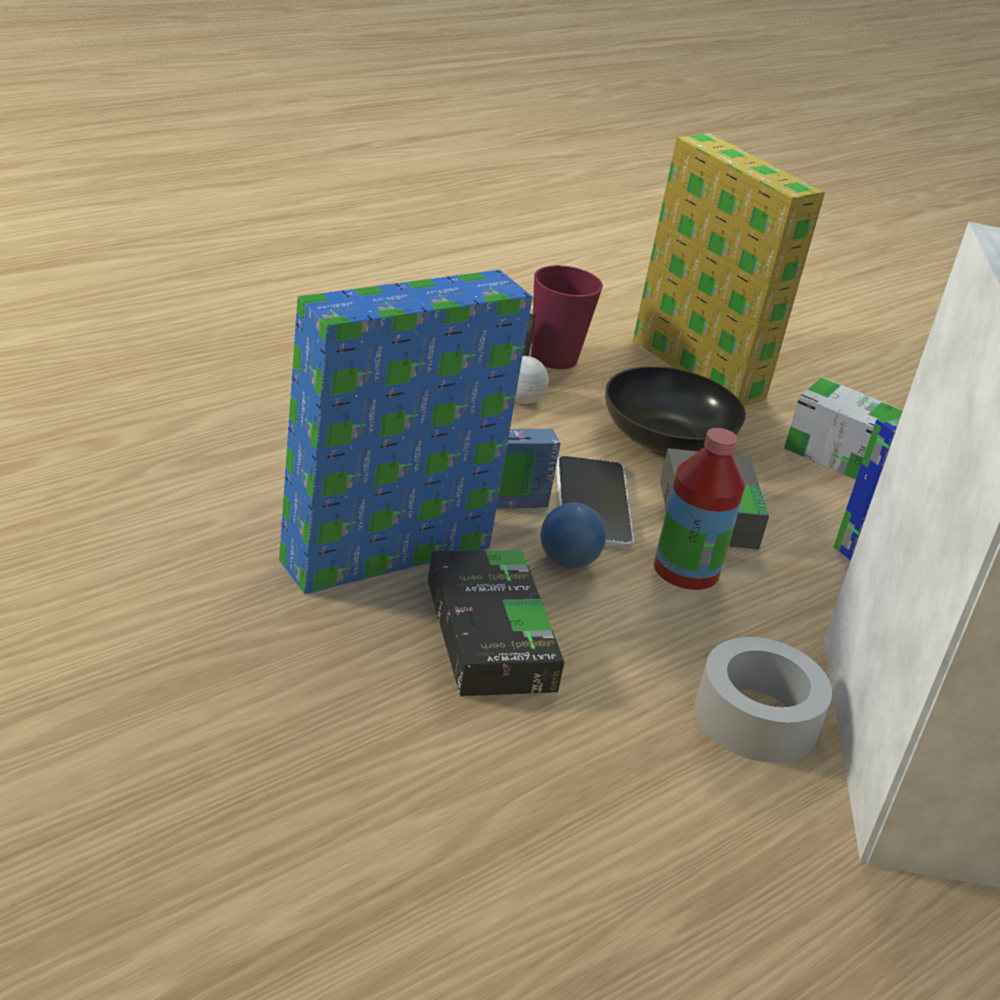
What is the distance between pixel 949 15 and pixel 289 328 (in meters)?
2.666

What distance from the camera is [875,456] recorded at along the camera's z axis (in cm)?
146.4

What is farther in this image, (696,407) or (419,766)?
(696,407)

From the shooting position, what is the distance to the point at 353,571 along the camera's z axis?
1.362 meters

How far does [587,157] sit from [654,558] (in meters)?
1.180

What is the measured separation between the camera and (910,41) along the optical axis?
345.5cm

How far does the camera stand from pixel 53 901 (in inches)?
39.94

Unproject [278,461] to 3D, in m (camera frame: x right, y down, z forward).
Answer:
(-0.238, -0.041, 1.527)

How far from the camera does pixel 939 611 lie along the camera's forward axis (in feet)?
3.503

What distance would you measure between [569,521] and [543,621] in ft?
0.451

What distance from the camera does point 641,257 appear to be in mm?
2124

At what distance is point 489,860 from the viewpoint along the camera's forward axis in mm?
1104

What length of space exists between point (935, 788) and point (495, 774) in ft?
1.154

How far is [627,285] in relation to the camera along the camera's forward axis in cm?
203.4

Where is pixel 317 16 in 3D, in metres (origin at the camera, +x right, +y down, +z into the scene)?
(-0.375, -0.994, 2.918)

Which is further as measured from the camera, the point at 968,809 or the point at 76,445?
the point at 76,445

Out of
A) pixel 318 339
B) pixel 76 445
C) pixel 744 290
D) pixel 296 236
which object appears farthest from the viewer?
pixel 296 236

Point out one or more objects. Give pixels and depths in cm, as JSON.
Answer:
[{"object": "box", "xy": [529, 468], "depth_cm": 149.0}]
